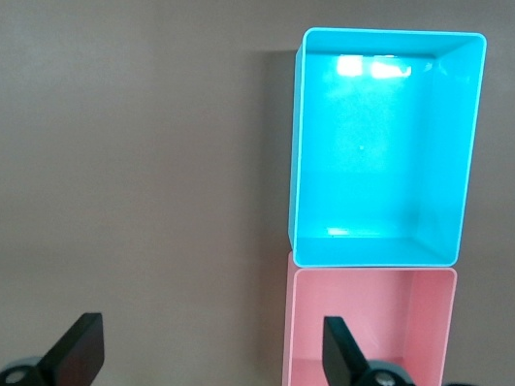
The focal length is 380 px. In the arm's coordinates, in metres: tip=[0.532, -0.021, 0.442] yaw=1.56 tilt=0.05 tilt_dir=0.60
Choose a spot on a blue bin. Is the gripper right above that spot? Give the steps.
Blue bin: pixel (296, 148)
Going straight down, the gripper lands at: (222, 180)
Error right in the picture ~ 0.106 m
Error up in the picture ~ 0.053 m
Picture right, in the arm's axes = (cos(yaw), sin(yaw)) = (cos(1.56), sin(1.56)) = (0.011, 1.000)
Picture up, in the arm's axes = (-sin(yaw), cos(yaw)) = (-1.000, 0.011)
Move = error right * picture right + error up * picture up = 0.106 * (0.011, 1.000) + 0.053 * (-1.000, 0.011) = (-0.052, 0.107) m
Target = tip + move = (0.532, -0.021) + (-0.052, 0.107) = (0.480, 0.086) m
Length of the move = sqrt((-0.052)**2 + 0.107**2) = 0.119 m
Lined up (within 0.02 m)? 0.119 >= 0.02, so no
